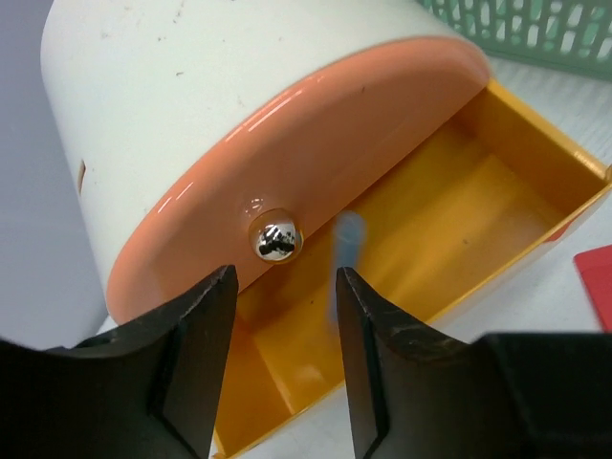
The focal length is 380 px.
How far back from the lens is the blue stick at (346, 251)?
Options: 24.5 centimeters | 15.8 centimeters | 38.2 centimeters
24.5 centimeters
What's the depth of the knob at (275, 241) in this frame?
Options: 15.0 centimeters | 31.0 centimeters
15.0 centimeters
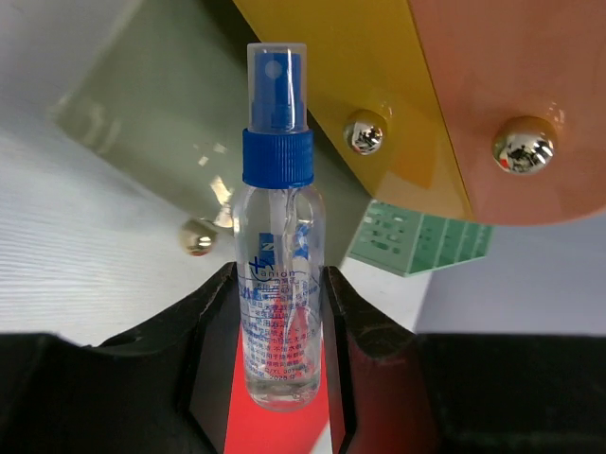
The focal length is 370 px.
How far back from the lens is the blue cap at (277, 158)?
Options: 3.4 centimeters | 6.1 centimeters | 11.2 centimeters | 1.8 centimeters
11.2 centimeters
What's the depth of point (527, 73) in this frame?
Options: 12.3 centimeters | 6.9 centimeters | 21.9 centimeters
12.3 centimeters
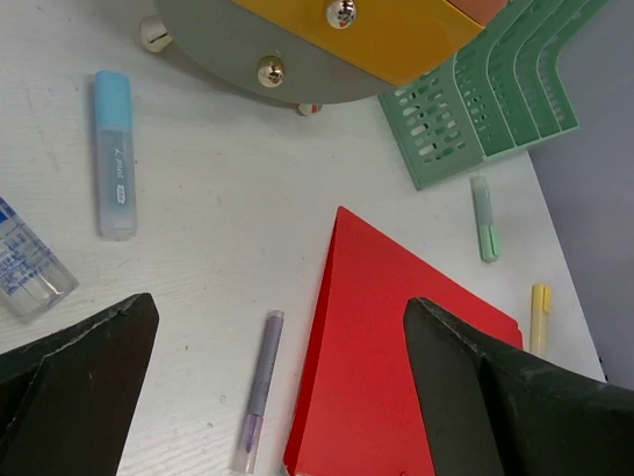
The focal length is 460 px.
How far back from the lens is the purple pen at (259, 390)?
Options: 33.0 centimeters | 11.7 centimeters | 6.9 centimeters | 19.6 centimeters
33.0 centimeters
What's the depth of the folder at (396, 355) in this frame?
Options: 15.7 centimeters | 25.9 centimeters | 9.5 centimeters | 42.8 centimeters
42.8 centimeters
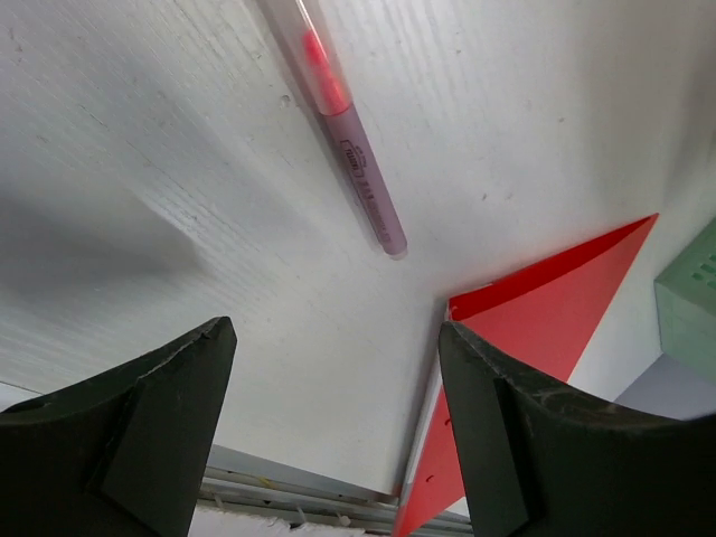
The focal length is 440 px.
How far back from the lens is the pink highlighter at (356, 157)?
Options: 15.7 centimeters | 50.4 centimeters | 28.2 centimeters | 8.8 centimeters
15.7 centimeters
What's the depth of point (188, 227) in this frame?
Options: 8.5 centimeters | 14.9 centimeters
14.9 centimeters
